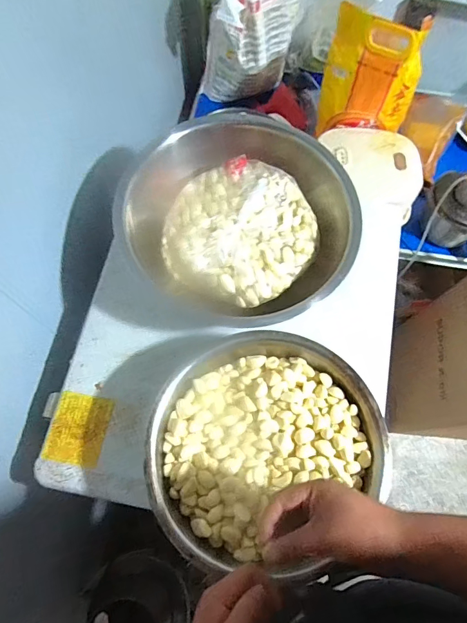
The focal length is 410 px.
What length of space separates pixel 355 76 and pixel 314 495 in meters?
0.896

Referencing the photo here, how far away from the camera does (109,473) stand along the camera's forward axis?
0.605 meters

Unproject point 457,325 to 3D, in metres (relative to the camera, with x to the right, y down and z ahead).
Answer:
(0.585, 0.038, 1.047)

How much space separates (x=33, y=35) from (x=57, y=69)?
56 mm

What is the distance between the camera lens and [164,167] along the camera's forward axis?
2.351 ft

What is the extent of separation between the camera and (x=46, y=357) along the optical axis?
2.380ft

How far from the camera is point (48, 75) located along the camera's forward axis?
2.291 feet

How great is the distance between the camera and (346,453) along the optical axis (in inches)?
21.57

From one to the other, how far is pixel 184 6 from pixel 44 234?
0.871 meters

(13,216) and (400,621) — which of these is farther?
(13,216)

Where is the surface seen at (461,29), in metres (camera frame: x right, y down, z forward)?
(0.660, -0.809, 1.230)

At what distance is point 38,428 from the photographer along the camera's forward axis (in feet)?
2.350

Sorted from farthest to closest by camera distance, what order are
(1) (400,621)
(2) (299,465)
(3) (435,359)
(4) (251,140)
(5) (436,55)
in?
1. (5) (436,55)
2. (3) (435,359)
3. (4) (251,140)
4. (2) (299,465)
5. (1) (400,621)

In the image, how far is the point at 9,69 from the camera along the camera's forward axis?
2.078 feet

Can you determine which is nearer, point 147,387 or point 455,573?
point 455,573

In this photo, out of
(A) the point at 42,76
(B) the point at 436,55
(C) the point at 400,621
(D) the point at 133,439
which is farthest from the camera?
(B) the point at 436,55

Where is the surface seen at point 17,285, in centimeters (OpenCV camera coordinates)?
(-32.9, -3.8, 64.1)

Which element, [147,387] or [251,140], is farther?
[251,140]

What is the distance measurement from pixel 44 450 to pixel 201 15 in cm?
126.5

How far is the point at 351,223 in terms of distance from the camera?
67.3 cm

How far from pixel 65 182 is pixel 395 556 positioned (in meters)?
0.741

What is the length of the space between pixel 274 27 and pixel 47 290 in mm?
894

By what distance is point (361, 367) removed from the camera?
733mm
